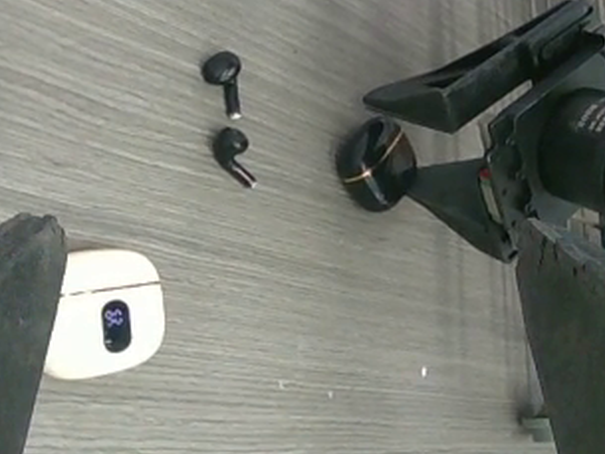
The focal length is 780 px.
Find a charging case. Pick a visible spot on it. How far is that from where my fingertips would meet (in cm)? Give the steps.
Where the fingertips would meet: pixel (289, 232), depth ≈ 14.9 cm
Charging case: pixel (110, 322), depth ≈ 27.6 cm
Forward = object depth - fingertip depth = 27.6 - 14.9 = 12.7 cm
Right of the fingertips ≈ -6.7 cm
Down from the fingertips ≈ 4.7 cm
Total distance = sqrt(forward^2 + right^2 + down^2) = sqrt(12.7^2 + (-6.7)^2 + 4.7^2) = 15.1 cm
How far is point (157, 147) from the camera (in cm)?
33.8
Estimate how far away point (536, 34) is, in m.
0.378
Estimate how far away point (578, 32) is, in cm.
38.3
